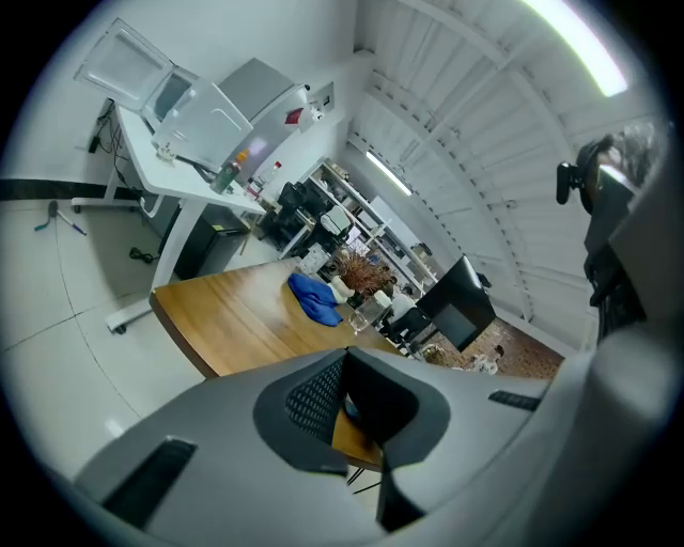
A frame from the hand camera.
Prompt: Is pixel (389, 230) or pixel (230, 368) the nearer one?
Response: Pixel (230, 368).

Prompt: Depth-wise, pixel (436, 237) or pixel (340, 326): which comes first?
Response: Pixel (340, 326).

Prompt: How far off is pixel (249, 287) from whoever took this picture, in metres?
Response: 0.30 meters.

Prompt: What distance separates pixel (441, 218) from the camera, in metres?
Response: 3.34 meters.

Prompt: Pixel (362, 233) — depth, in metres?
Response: 3.52 meters.

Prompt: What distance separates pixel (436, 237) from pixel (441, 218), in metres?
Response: 0.64 meters.

